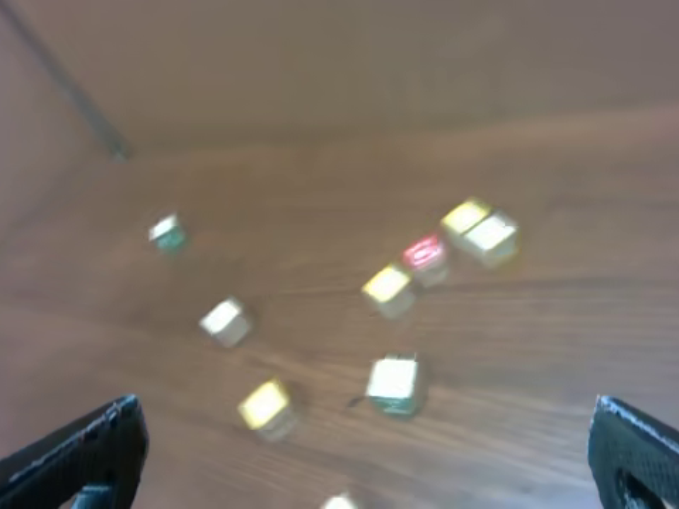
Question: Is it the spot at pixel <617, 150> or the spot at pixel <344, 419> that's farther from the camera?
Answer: spot at pixel <617, 150>

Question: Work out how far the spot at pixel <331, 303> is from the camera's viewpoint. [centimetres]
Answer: 46.6

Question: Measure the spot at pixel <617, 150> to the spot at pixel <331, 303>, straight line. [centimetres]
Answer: 33.6

